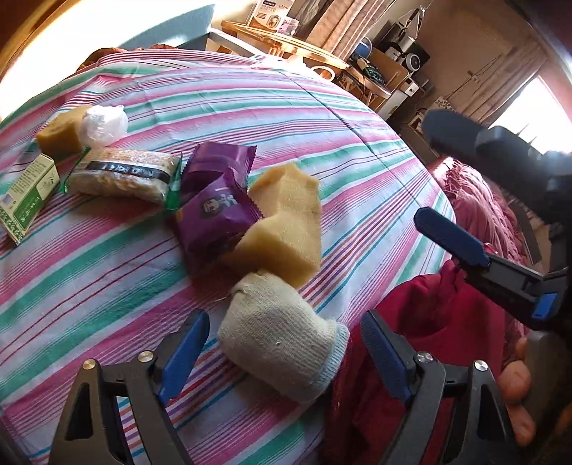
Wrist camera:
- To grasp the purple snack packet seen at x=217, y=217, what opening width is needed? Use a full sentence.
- The breadth of the purple snack packet seen at x=217, y=217 is about 53 mm.
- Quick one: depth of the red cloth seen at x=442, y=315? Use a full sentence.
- From the look of it, the red cloth seen at x=442, y=315 is 165 mm from the camera.
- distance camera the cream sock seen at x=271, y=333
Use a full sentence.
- From the lens, the cream sock seen at x=271, y=333 is about 103 mm away.
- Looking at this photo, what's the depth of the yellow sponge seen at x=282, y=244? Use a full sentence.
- The camera sees the yellow sponge seen at x=282, y=244 at a depth of 121 mm.
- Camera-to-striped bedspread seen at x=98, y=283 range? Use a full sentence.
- The photo places the striped bedspread seen at x=98, y=283 at a depth of 108 mm.
